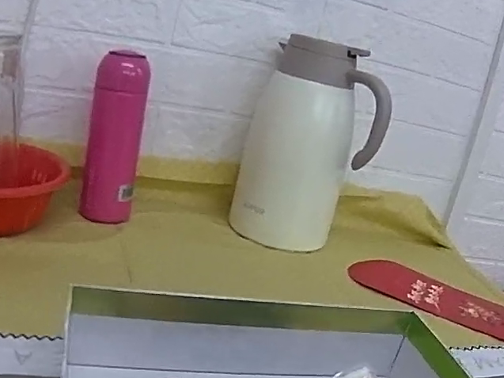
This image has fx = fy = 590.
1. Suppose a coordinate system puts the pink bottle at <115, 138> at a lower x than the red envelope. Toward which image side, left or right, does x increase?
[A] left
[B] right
[B]
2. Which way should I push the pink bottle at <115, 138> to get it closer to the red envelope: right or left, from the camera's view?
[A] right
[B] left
[A]
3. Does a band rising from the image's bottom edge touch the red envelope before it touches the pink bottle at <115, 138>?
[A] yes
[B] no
[A]
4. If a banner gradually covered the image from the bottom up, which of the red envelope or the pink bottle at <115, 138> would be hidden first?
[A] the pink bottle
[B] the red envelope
[B]
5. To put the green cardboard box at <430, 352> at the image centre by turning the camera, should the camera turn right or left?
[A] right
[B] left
[A]
